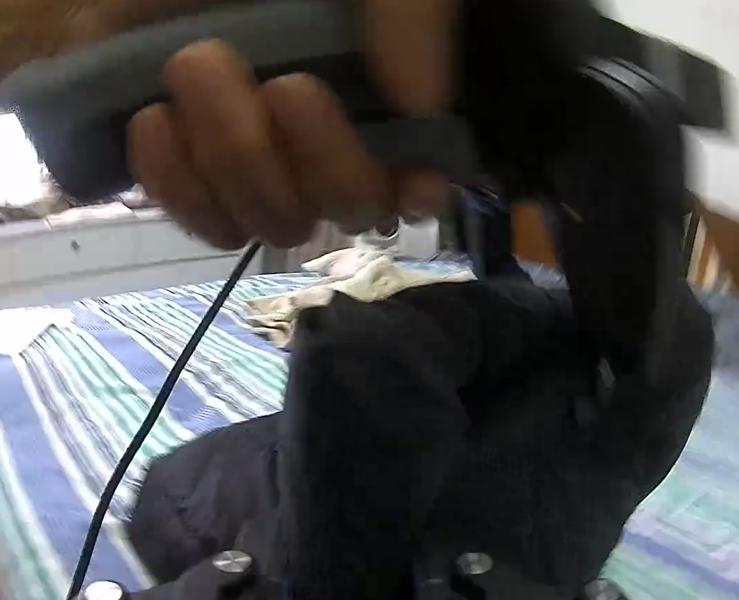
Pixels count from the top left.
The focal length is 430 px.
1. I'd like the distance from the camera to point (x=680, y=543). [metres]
0.34
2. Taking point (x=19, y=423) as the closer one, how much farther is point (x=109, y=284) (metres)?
1.36
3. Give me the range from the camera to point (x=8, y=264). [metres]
1.26
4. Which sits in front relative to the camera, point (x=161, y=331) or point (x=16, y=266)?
point (x=161, y=331)
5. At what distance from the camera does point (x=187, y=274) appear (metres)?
2.05
